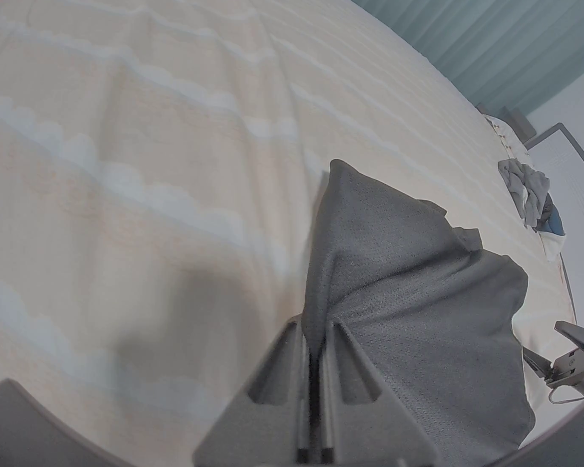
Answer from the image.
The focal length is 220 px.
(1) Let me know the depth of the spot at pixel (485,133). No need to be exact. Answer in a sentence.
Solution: The depth is 637 mm.
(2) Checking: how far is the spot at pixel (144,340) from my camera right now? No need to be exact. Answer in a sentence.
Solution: I'd say 73 mm.
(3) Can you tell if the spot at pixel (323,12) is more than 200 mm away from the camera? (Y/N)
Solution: Y.
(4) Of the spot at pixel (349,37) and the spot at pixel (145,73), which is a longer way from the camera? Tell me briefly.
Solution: the spot at pixel (349,37)
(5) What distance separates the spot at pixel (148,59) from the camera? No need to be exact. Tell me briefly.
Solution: 109 mm, roughly.
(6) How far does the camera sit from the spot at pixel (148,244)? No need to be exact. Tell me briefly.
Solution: Around 84 mm.
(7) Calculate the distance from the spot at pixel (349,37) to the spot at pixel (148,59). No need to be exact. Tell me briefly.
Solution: Approximately 383 mm.
